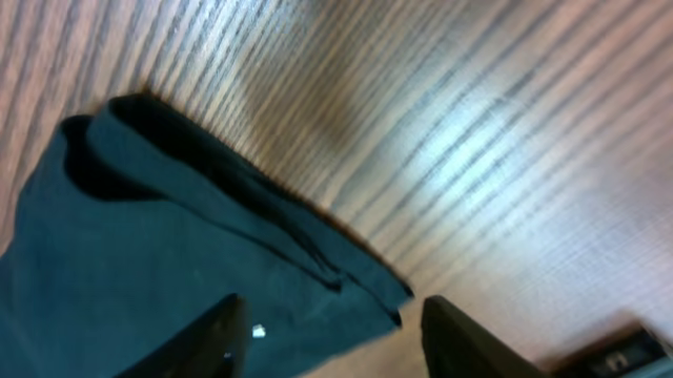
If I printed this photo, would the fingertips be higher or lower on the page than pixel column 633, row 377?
The fingertips are higher in the photo.
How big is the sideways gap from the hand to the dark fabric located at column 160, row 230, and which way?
Best guess: 7.3 cm to the left.
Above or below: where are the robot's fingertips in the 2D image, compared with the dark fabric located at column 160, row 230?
In the 2D image, the robot's fingertips are below the dark fabric located at column 160, row 230.
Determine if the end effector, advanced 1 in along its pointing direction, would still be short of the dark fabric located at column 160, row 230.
yes
